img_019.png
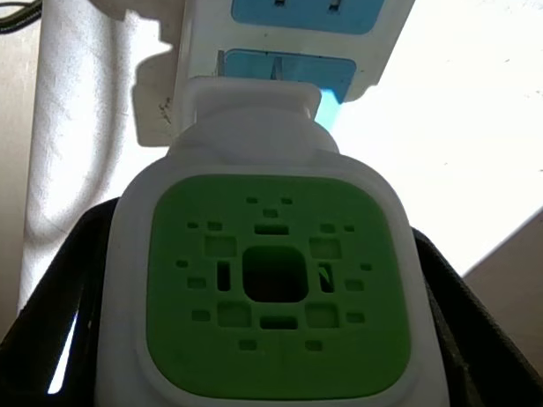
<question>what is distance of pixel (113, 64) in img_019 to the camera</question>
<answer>Depth: 7.2 inches.</answer>
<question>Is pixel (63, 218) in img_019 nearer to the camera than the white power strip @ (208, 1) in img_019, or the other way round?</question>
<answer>Looks like the white power strip @ (208, 1) in img_019.</answer>
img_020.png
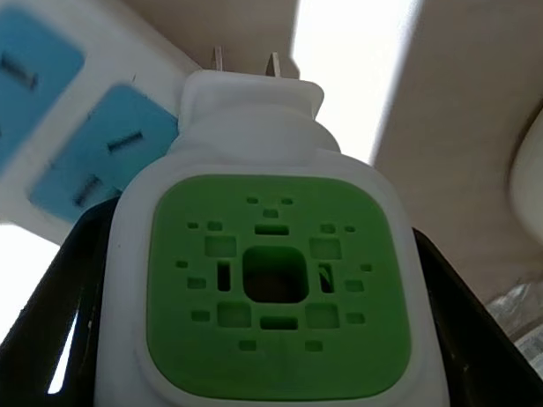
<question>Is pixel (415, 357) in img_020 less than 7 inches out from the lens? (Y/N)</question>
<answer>Y</answer>
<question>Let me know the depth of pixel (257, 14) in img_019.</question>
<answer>About 5.2 inches from the camera.</answer>
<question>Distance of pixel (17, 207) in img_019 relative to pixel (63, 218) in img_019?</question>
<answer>approx 46.8 inches</answer>
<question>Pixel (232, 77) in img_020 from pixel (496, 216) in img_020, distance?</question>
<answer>Somewhere around 6.2 inches.</answer>
